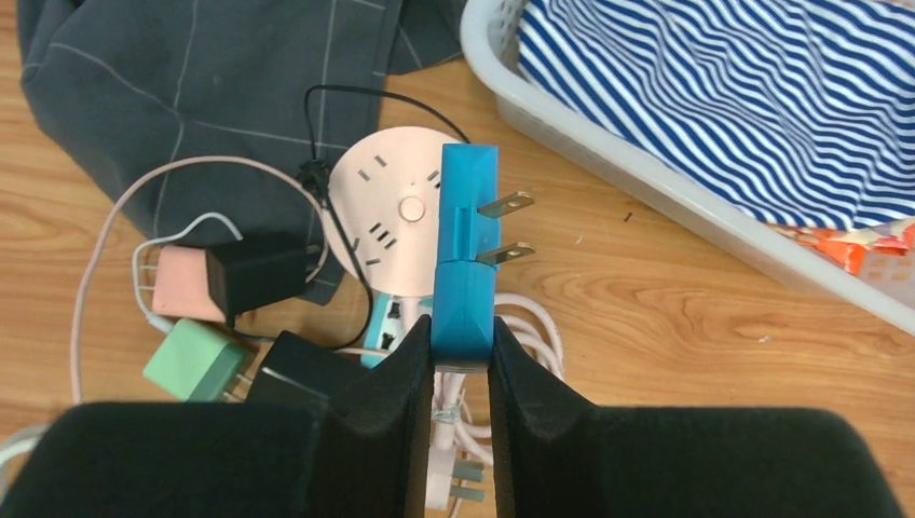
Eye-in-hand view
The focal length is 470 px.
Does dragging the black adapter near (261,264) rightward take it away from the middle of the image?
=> no
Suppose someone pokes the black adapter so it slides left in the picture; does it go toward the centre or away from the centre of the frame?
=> away from the centre
